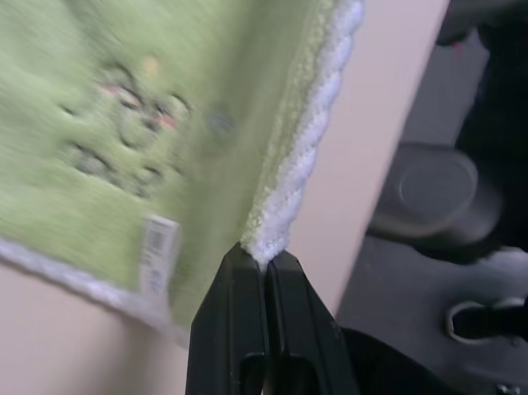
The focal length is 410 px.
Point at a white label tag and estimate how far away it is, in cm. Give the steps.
Pixel: (161, 245)
Edge pixels: (154, 307), (164, 219)
Size in pixels = √((164 - 154)² + (307 - 219)²) = 89 px
Physical size ≈ 3.9 cm
Depth = focal length × physical size / size in pixels = 410 × 3.9 / 89 = 18.0 cm
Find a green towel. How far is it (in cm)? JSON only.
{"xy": [100, 133], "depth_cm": 16.6}
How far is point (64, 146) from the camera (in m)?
0.16
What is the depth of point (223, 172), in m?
0.17
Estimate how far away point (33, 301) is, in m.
0.16
